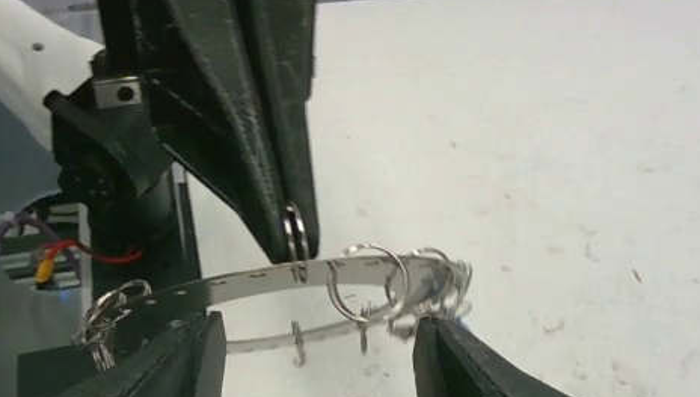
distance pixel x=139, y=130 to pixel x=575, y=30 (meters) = 0.526
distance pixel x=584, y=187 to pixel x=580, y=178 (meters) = 0.011
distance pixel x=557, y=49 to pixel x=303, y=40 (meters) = 0.595
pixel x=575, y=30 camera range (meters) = 0.744
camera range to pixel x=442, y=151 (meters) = 0.609
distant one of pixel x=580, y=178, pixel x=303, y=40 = pixel x=580, y=178
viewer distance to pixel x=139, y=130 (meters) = 0.410
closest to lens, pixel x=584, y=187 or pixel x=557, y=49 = pixel x=584, y=187
